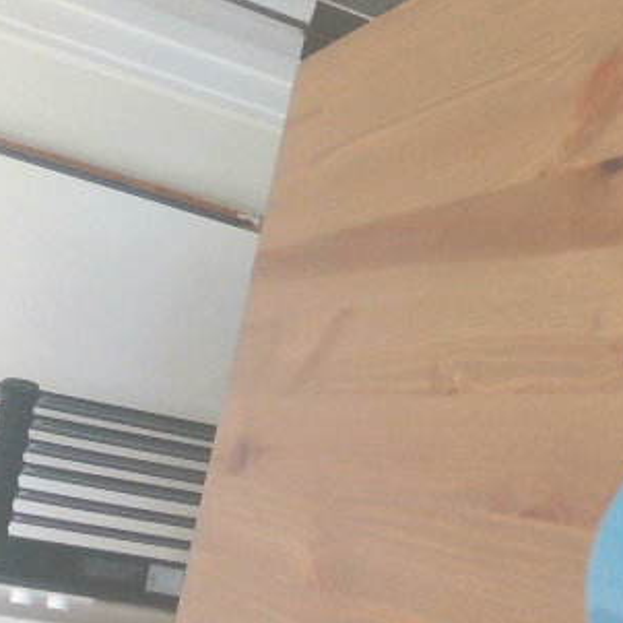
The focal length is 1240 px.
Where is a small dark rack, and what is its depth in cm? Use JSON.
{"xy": [166, 450], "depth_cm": 216.1}
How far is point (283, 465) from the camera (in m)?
0.663
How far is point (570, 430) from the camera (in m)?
0.455
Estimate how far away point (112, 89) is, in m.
2.476
